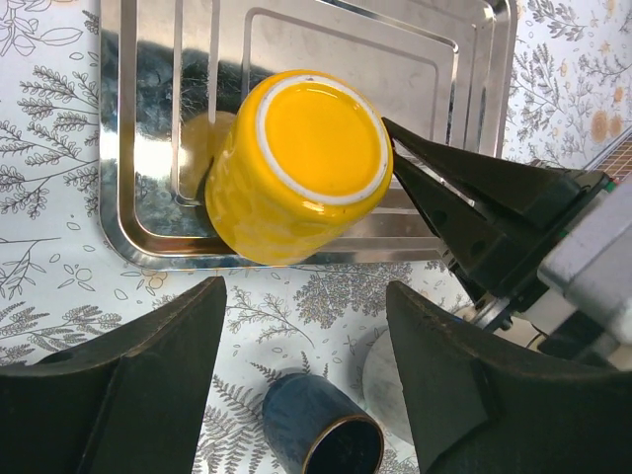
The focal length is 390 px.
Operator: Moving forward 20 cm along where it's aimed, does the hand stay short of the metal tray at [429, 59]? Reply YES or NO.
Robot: YES
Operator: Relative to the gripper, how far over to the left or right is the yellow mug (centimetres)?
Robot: left by 0.2
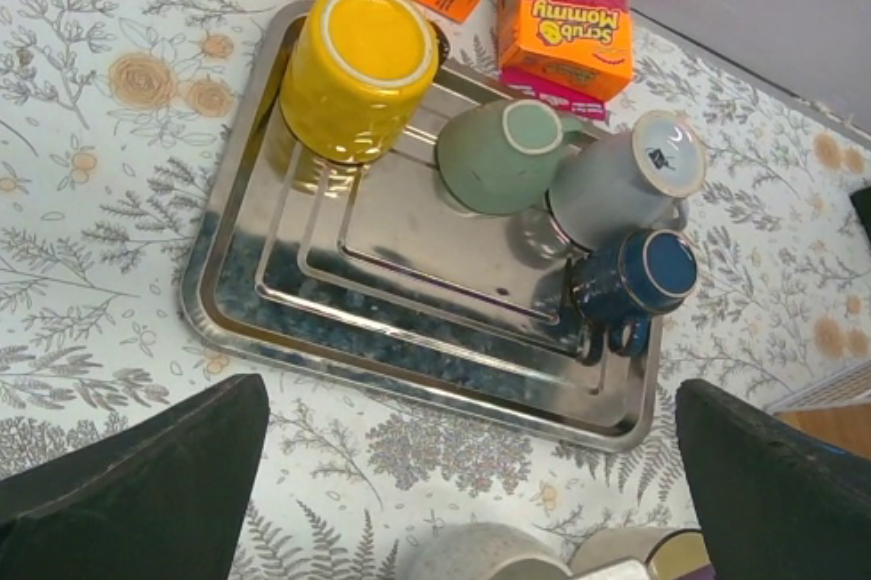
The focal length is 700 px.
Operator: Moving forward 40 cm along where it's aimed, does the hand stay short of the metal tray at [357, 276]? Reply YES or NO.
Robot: NO
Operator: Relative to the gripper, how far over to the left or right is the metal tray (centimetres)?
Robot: left by 8.0
